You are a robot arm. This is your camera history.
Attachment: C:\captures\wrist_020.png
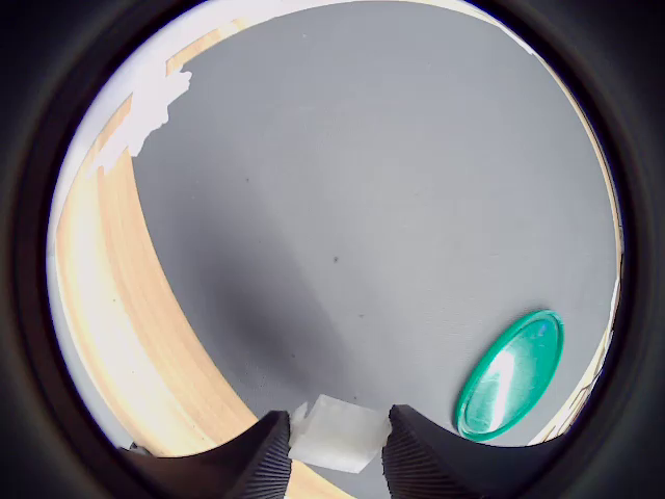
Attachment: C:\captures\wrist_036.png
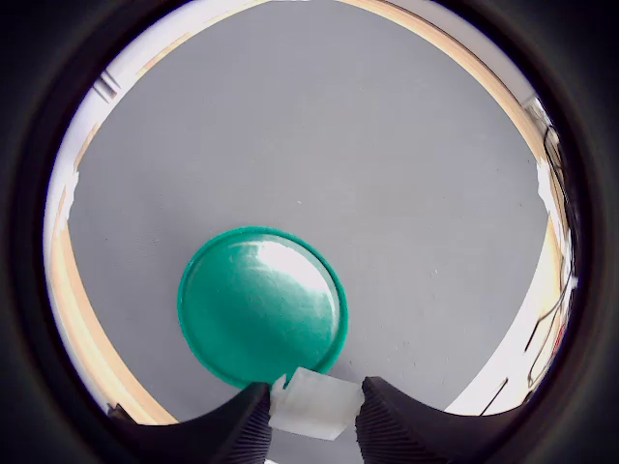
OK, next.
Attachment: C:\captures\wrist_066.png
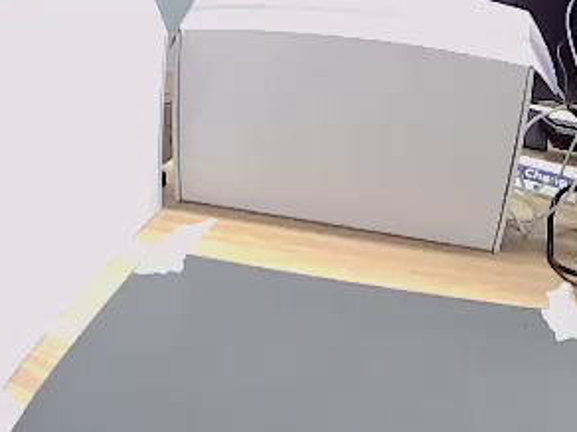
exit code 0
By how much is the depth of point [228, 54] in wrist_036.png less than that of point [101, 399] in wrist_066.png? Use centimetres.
18.5 centimetres

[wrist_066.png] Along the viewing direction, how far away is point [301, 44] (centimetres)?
~47.4 centimetres

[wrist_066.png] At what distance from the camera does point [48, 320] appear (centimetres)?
~38.7 centimetres

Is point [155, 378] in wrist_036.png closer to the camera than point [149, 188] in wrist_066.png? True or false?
true

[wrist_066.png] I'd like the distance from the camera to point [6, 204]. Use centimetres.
~32.4 centimetres

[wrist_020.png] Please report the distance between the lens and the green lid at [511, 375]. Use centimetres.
~11.0 centimetres

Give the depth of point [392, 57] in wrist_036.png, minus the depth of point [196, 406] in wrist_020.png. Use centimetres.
3.7 centimetres

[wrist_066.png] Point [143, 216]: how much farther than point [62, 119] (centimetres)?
~16.4 centimetres

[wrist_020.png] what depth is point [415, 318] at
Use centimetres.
~10.8 centimetres

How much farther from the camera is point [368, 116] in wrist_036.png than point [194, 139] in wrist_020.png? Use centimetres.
4.0 centimetres

